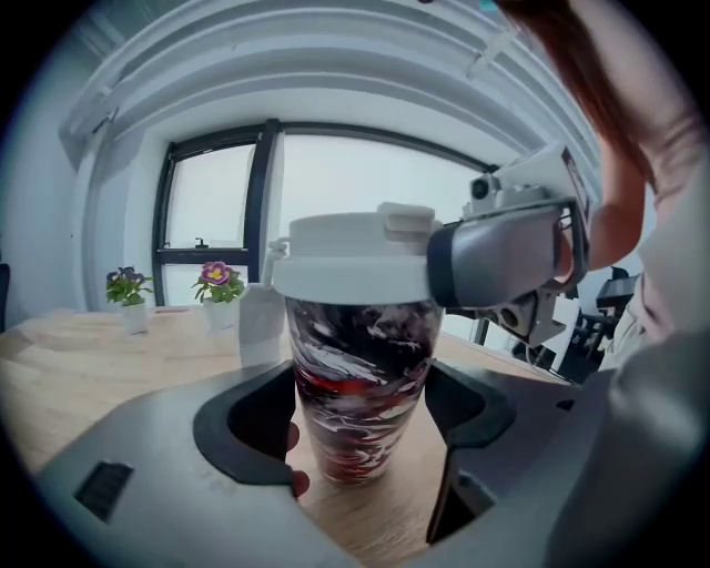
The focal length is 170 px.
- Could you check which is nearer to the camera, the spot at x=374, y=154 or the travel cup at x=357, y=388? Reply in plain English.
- Of the spot at x=374, y=154 and the travel cup at x=357, y=388, the shallower in depth is the travel cup at x=357, y=388.
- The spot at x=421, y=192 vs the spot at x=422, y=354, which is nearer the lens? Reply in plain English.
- Looking at the spot at x=421, y=192 and the spot at x=422, y=354, what sits nearer the lens is the spot at x=422, y=354.
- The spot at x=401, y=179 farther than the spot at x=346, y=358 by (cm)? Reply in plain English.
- In this image, the spot at x=401, y=179 is behind the spot at x=346, y=358 by roughly 92.1 centimeters.
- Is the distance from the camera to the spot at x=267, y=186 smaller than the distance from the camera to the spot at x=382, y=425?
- Nope
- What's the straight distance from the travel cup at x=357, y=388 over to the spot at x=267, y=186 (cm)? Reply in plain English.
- The straight-line distance between the travel cup at x=357, y=388 and the spot at x=267, y=186 is 113.8 centimeters.
